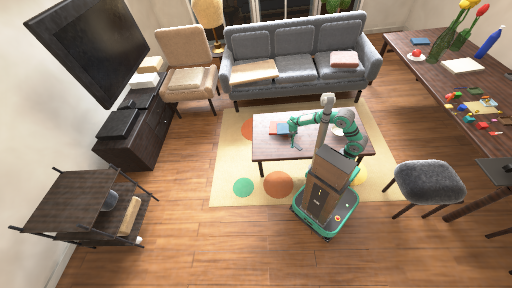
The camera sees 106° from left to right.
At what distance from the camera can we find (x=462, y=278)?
1.644m

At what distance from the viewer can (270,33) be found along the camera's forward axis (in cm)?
280.5

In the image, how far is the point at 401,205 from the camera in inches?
80.67

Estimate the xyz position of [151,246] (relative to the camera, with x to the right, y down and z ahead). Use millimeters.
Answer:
(-1112, 1091, 2079)

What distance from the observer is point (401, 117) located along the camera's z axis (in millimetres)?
2759

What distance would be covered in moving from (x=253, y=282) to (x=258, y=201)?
2.485 feet

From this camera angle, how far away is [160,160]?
2.773 metres

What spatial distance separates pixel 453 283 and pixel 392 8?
15.322ft

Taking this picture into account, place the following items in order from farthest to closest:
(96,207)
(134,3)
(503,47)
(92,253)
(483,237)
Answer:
(134,3) > (503,47) > (92,253) > (483,237) > (96,207)

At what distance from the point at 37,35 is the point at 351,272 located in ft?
10.263

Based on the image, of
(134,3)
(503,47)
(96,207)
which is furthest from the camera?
(134,3)

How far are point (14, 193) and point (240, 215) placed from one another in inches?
79.76

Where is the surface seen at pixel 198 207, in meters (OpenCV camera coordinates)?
(-0.672, 0.743, 2.285)

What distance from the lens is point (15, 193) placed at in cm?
171.3

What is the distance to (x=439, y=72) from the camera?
2.081m

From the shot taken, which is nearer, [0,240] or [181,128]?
[0,240]

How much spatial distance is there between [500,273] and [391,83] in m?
2.616

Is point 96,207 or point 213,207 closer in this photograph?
point 96,207

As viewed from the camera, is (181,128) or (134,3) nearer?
(181,128)

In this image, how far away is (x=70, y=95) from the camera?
223.6cm

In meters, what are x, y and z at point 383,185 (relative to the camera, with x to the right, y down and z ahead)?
(1.426, 0.464, 2.185)

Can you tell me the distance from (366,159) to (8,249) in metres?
3.598

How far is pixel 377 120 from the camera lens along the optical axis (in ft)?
9.103
